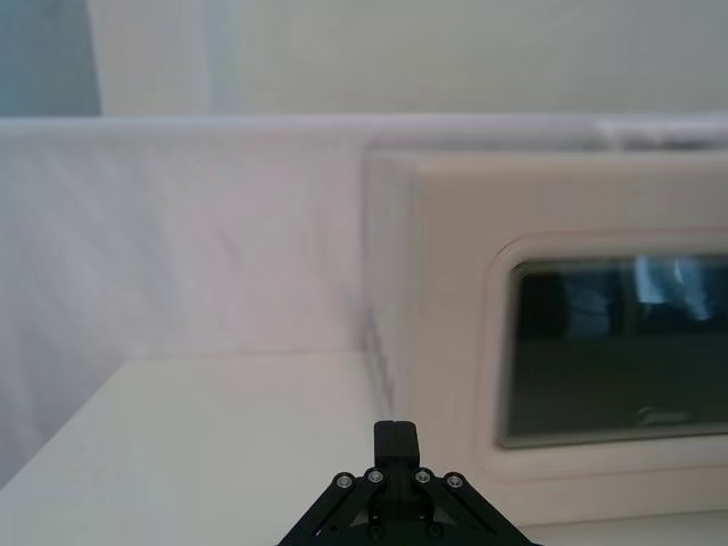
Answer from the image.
> From where this photo was taken, how far away is pixel <708, 486>? Report lengths in m. Roughly is fine.
Approx. 0.31 m
> Answer this for the image: pixel <125, 83> closer to the camera than pixel <192, 513>? Return a boolean.
False
> For the log: distance between pixel <249, 479> and pixel <708, 486>? Report lengths in m. Roughly is fine.
Approx. 0.34 m
> What's the range from the camera to pixel <157, 163>? Report lengths in m. Roughly is fine.
Approx. 0.50 m
> in the picture how much farther away pixel <300, 374> is than pixel <249, 479>
Report lengths in m. Roughly is fine.
Approx. 0.16 m
> Find the distance between pixel <708, 24> and the camera. Report lengths in m. Roughly is fine.
Approx. 0.63 m
> Give the 3D distance separating pixel <157, 163> and pixel <300, 374>. Report lengths in m. Roughly is fine.
Approx. 0.29 m
